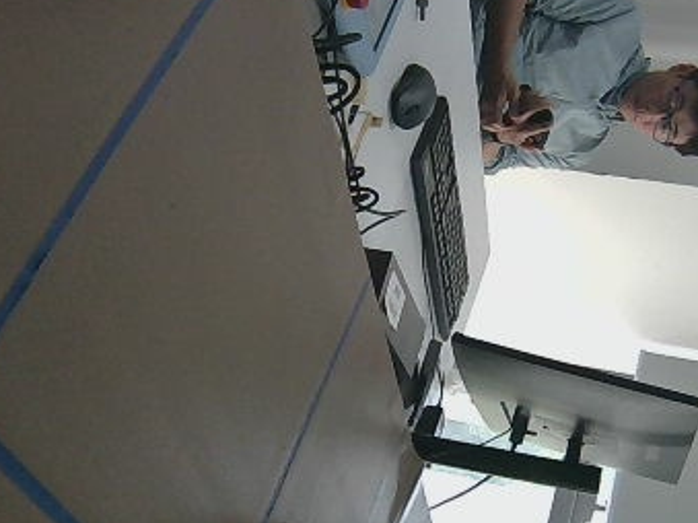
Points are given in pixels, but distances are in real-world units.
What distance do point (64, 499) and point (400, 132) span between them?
2.834ft

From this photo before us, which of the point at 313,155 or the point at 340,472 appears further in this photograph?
the point at 340,472

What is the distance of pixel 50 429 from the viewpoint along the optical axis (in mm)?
507

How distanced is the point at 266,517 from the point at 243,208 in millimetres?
281

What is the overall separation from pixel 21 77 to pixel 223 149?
199mm

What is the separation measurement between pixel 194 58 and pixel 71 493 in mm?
264

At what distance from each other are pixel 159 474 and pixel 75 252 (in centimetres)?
18.4

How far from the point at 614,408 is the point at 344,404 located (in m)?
0.42

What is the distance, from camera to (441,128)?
1.42 meters

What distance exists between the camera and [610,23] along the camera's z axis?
2095 millimetres

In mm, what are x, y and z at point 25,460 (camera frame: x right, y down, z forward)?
(-165, 102, 492)

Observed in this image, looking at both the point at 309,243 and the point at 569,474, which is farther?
the point at 569,474

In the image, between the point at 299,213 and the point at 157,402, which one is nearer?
the point at 157,402

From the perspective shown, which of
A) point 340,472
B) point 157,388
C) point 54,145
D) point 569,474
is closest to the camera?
point 54,145

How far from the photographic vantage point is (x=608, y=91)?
2.16 metres

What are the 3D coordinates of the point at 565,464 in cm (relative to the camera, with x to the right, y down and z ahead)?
(31.0, 29.1, 134.2)

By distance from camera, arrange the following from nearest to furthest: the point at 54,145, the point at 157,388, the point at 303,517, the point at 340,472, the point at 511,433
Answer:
the point at 54,145, the point at 157,388, the point at 303,517, the point at 340,472, the point at 511,433

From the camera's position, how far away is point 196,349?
25.33 inches

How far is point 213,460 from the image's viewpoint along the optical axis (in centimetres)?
69.0

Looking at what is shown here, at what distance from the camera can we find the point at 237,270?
0.69 m

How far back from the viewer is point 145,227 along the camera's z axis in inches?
22.32

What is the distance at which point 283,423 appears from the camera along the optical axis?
80.3 cm

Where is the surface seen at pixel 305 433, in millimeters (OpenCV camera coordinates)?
(-39, 155, 858)
